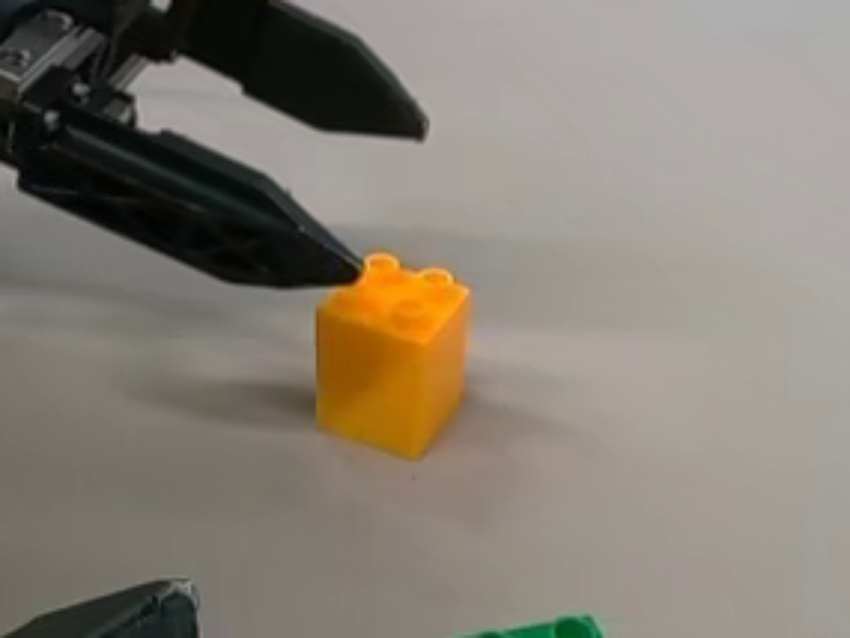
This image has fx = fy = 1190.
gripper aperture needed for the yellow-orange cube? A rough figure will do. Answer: 4 centimeters.
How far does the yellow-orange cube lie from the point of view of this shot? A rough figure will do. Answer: 28 centimeters.
